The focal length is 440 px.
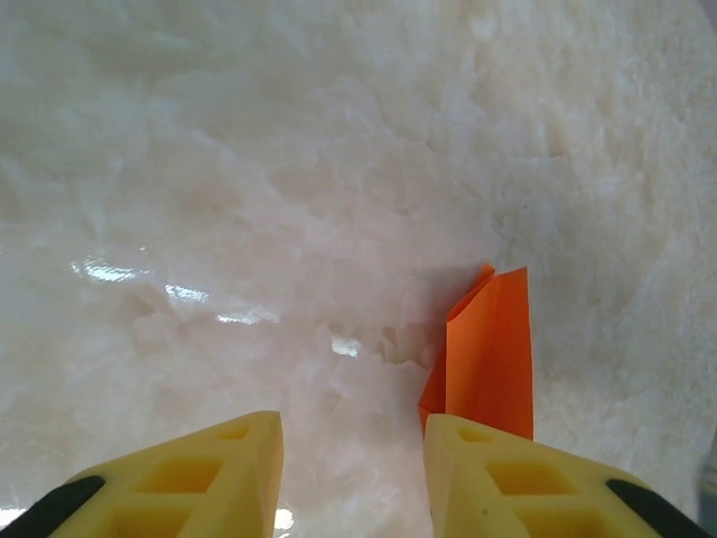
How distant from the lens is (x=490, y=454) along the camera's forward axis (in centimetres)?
7.1

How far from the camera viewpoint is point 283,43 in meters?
0.203

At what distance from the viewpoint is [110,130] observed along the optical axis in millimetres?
167

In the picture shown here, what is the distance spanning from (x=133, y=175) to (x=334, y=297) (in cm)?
10.9

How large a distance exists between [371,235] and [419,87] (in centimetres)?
9.1

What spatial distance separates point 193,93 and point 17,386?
0.130 metres

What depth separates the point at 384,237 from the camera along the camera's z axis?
0.805 ft

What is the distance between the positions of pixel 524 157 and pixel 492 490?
29.1 cm

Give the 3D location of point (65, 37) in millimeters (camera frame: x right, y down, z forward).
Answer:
(-103, -85, 157)

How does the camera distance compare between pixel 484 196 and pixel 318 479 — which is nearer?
pixel 318 479

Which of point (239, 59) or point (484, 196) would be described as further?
point (484, 196)

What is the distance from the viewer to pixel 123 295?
0.571 ft

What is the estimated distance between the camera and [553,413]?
1.171 feet

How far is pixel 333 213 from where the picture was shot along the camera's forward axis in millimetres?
225

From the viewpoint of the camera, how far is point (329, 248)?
22.6 cm

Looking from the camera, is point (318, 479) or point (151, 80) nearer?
point (151, 80)

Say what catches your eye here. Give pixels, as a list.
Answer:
- plane (490, 359)

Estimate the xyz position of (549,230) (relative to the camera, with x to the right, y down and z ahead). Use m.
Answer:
(0.150, -0.032, 0.333)
